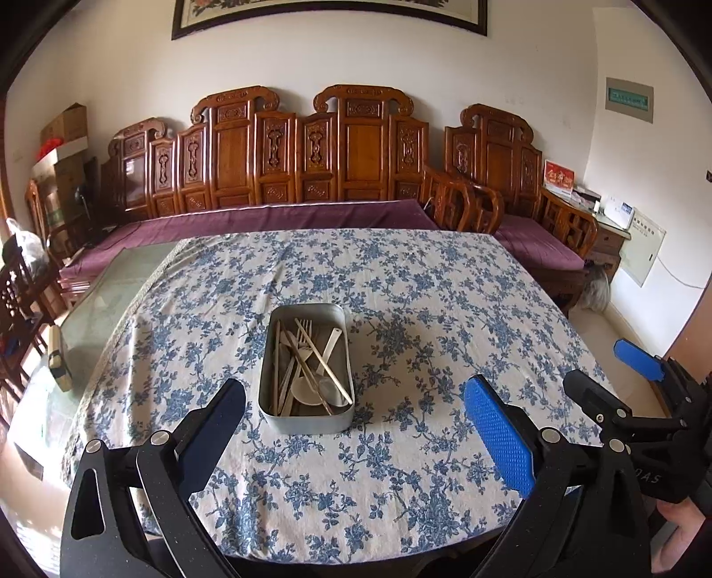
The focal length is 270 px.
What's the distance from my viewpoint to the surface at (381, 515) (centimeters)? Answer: 24.9 cm
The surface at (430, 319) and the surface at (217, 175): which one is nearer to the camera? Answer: the surface at (430, 319)
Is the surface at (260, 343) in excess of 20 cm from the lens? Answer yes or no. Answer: yes
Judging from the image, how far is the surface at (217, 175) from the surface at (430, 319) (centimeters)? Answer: 136.3 cm
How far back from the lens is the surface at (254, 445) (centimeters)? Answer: 31.1 cm
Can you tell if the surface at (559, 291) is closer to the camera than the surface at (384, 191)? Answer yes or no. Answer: yes
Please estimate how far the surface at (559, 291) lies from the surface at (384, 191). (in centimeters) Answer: 104.5 cm
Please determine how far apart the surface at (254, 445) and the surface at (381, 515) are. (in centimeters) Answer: 18.6 cm
